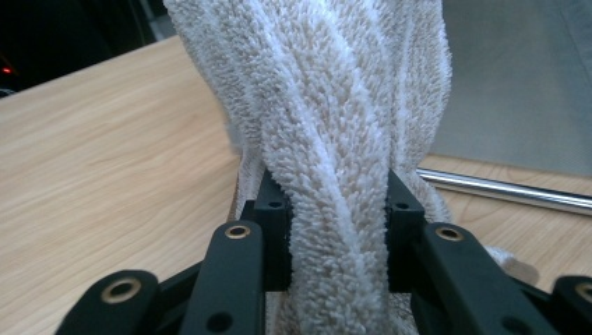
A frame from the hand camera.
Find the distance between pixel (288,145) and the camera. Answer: 3.2 inches
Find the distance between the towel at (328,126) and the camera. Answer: 3.2 inches
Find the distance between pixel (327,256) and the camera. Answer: 2.9 inches
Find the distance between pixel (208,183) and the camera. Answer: 8.5 inches
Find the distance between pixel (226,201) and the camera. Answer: 7.9 inches
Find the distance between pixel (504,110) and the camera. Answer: 8.8 inches
